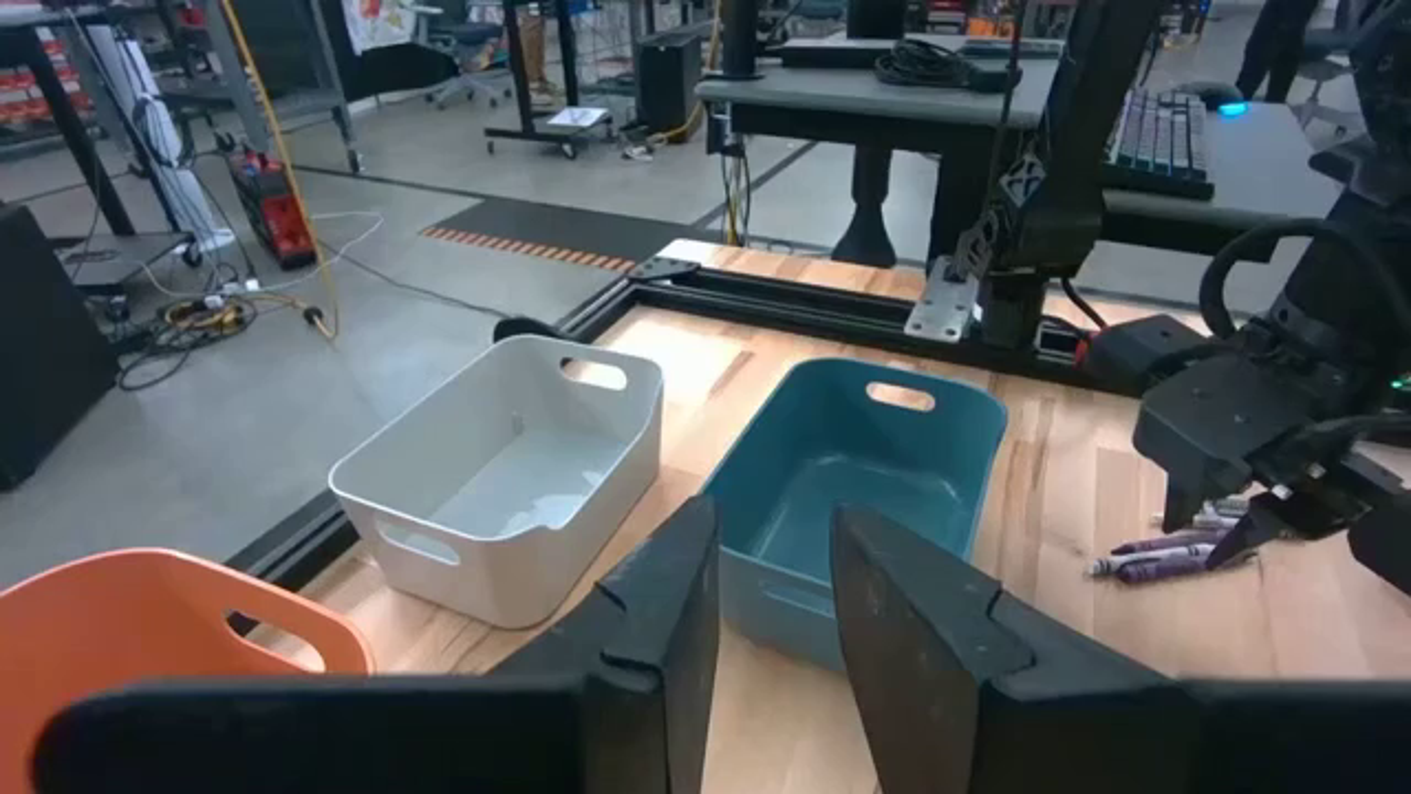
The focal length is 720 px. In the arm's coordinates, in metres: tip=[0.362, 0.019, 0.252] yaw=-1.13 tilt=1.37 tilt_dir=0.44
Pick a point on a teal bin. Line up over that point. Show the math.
Teal bin: at (834, 448)
Going straight down, the gripper lands: below the image
Offset right in the image ≈ 0.081 m
Offset up in the image ≈ 0.347 m
Image right, in the arm's axes = (cos(yaw), sin(yaw)) = (cos(-1.13), sin(-1.13)) = (0.427, -0.904)
Image up, in the arm's axes = (-sin(yaw), cos(yaw)) = (0.904, 0.427)
Move = offset right × image right + offset up × image up = 0.081 × (0.427, -0.904) + 0.347 × (0.904, 0.427) = (0.348, 0.075) m
Goal = tip + move = (0.362, 0.019) + (0.348, 0.075) = (0.710, 0.094) m
Distance to move = √(0.348² + 0.075²) = 0.356 m
Lined up before the move (within 0.02 m)? 0.356 ≥ 0.02, so no
